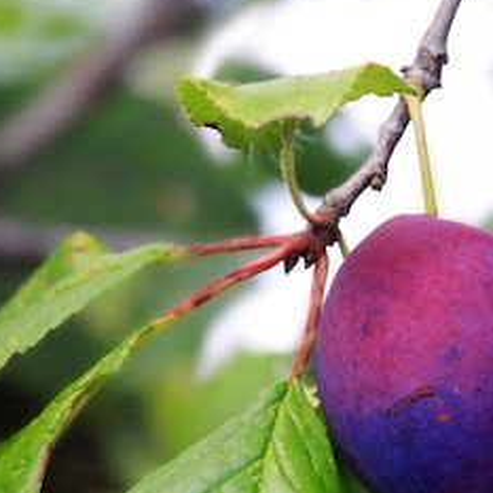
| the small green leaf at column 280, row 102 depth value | 32.7 cm. |
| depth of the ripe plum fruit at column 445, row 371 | 35.3 cm. |
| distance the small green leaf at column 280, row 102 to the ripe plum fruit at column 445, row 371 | 4.7 cm. |
